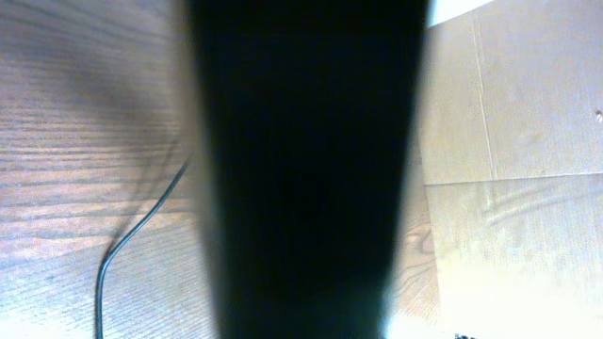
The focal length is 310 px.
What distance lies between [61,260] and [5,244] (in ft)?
0.130

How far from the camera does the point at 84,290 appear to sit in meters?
0.266

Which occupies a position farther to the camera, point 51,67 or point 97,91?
point 97,91

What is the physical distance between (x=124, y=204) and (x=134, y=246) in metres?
0.042

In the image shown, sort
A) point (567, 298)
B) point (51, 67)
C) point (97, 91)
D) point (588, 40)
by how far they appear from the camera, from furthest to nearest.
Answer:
1. point (567, 298)
2. point (588, 40)
3. point (97, 91)
4. point (51, 67)

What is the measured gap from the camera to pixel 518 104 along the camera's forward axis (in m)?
0.677

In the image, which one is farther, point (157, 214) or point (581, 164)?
point (581, 164)

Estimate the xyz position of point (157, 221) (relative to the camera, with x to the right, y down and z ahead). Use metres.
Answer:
(-0.152, 0.054, 0.318)

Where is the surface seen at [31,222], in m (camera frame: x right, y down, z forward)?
(-0.220, 0.043, 0.245)

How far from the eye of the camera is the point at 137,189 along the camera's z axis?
30.6cm

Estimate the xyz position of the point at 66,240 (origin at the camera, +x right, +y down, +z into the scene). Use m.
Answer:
(-0.205, 0.061, 0.261)

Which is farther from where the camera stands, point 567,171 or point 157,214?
point 567,171

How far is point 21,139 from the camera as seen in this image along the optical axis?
0.247 metres

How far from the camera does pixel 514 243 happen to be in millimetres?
713

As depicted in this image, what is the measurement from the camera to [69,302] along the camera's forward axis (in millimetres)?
258

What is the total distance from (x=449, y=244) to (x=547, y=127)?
36.1cm

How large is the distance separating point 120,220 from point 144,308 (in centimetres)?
9.0

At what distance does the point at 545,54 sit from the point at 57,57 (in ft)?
2.708

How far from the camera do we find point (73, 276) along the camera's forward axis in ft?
0.859

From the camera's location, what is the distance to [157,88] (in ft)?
1.089

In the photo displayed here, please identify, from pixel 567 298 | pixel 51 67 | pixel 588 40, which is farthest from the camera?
pixel 567 298

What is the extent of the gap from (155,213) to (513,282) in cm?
80.2

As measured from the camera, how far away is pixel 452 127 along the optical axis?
0.780 metres
